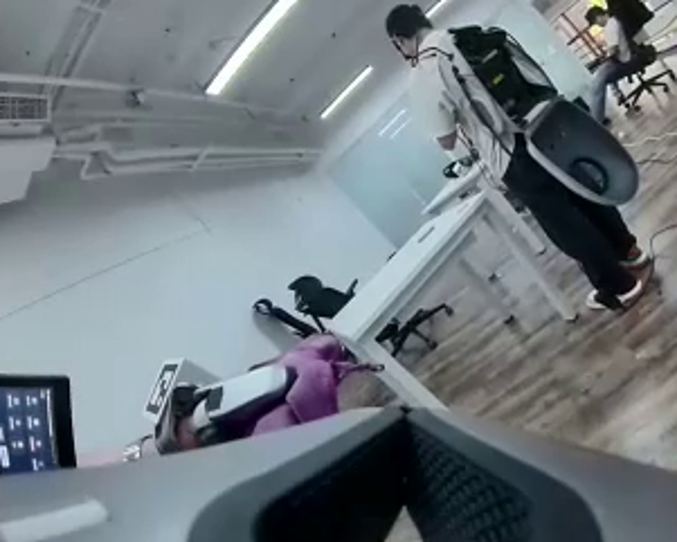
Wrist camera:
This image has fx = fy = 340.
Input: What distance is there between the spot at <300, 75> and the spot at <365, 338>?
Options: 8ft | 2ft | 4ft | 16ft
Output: 16ft
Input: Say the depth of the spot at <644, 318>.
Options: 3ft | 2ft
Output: 3ft
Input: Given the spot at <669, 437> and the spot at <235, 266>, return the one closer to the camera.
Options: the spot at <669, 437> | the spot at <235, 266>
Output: the spot at <669, 437>
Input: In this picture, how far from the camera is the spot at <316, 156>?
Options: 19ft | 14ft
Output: 19ft
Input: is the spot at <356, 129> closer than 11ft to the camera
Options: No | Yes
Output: No
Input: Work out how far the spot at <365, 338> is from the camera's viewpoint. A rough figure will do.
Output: 4ft
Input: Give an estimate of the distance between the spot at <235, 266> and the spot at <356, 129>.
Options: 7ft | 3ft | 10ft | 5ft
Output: 10ft
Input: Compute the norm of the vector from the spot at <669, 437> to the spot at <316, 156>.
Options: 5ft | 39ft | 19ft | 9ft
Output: 19ft
